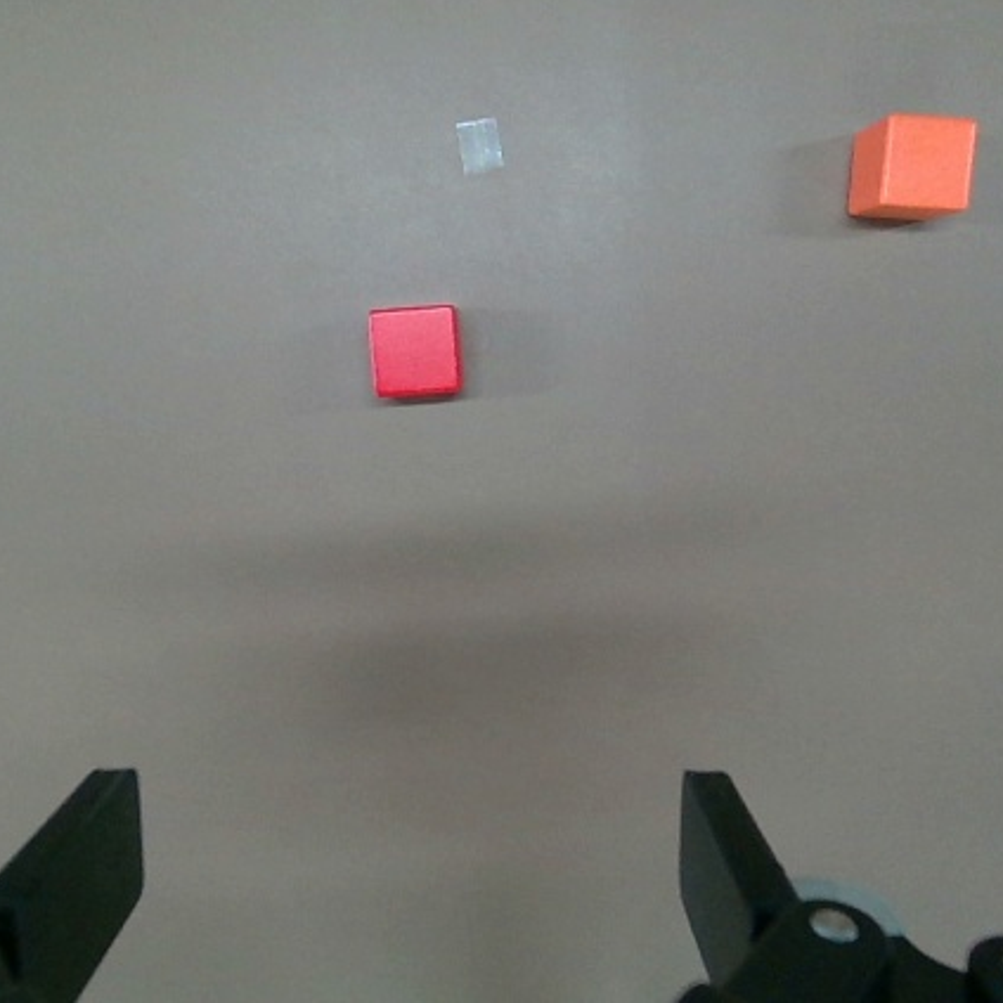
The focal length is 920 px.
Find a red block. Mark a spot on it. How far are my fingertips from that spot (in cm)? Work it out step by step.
Where the fingertips would meet: at (413, 791), depth ~ 16.4 cm
Red block: at (412, 353), depth ~ 51.2 cm
Forward = object depth - fingertip depth = 51.2 - 16.4 = 34.8 cm
Right of the fingertips ~ -2.2 cm
Down from the fingertips ~ -11.3 cm
Distance = sqrt(forward**2 + right**2 + down**2) = sqrt(34.8**2 + (-2.2)**2 + (-11.3)**2) = 36.7 cm
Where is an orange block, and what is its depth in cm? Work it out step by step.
Pixel: (911, 169)
Edge pixels: (913, 114), (913, 221)
Size in the image = 221 - 114 = 107 px
Physical size ~ 5.7 cm
Depth = focal length * physical size / size in the image = 920 * 5.7 / 107 = 49.0 cm
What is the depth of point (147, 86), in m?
0.54
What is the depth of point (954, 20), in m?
0.53
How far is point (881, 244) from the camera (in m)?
0.55
